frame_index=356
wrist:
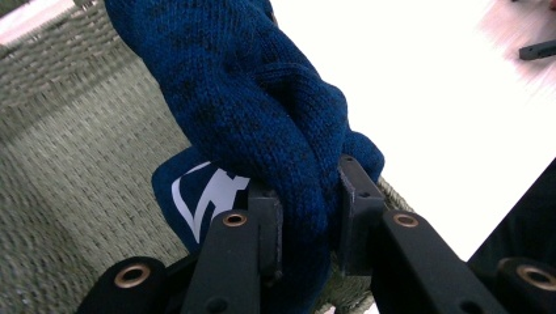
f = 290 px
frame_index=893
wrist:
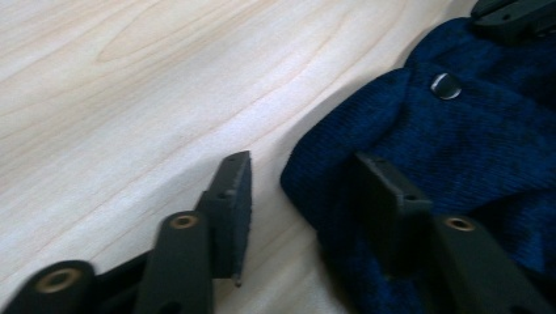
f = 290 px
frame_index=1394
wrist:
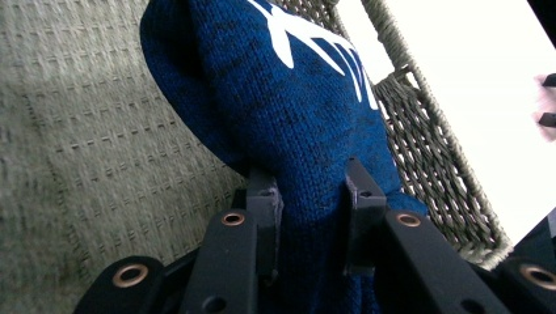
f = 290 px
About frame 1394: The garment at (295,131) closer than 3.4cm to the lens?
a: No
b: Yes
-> a
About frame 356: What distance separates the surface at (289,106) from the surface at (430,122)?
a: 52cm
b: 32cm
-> b
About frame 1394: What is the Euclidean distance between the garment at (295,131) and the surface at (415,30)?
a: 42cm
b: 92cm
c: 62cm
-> a
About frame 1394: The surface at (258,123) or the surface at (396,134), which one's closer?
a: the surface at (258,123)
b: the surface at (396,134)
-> a
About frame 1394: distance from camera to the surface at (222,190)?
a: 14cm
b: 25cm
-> b
